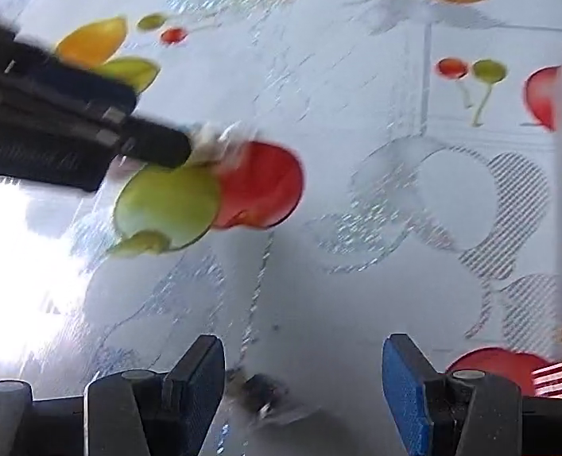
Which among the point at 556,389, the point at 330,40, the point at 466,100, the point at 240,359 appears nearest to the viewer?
the point at 556,389

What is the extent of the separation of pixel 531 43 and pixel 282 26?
150mm

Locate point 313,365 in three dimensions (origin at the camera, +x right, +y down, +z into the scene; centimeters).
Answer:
(1.2, 5.3, 22.3)

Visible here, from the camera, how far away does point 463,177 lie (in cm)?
26.3

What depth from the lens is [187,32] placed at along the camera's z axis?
358mm

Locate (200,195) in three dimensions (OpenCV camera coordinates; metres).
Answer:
(-0.038, -0.016, 0.280)

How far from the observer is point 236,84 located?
321 millimetres

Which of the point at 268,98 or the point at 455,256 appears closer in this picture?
the point at 455,256

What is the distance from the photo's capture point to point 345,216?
26.0 cm

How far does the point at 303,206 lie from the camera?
26.7cm

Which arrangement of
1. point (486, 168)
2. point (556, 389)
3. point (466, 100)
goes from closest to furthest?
point (556, 389) → point (486, 168) → point (466, 100)

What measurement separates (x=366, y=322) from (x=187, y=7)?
10.00 inches

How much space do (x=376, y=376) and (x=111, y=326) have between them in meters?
0.113

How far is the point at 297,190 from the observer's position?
273 mm

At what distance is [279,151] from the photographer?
11.36 inches

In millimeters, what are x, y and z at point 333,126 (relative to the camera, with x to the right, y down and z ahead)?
(26, -51, 293)

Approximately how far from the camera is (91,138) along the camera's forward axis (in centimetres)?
18.7

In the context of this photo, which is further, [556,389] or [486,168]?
[486,168]

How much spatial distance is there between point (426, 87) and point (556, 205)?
96 mm

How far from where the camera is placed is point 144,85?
0.334 meters

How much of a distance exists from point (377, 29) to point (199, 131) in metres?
0.124

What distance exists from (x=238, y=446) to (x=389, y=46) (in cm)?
22.9

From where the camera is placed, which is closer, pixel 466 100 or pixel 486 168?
pixel 486 168
